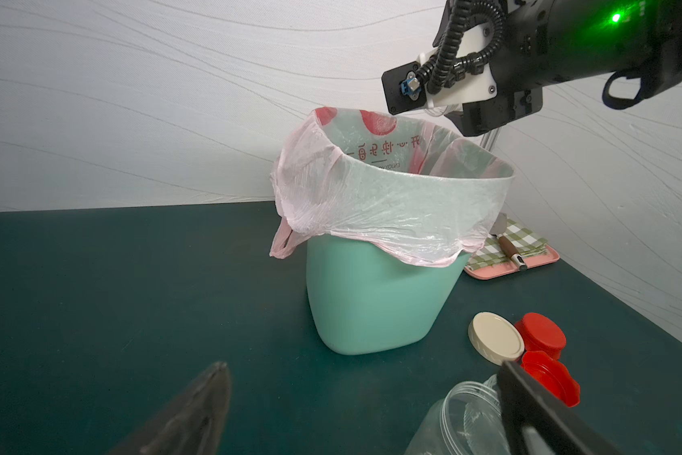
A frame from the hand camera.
Does moving the jar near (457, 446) to the image centre require decreasing its x-coordinate?
=> yes
Compared with the beige round lid, does the jar need the focus ring turned more toward infinity?
=> no
In normalised coordinates running from -1 at the right edge to +1 at the left edge, is the beige round lid's horizontal coordinate positive or negative?
=> negative
Hand placement for shoving the beige round lid toward the gripper: right or left side of it, from the camera's view?
=> right
Would turning the camera to the right make the jar drift toward the edge of the frame?
=> no
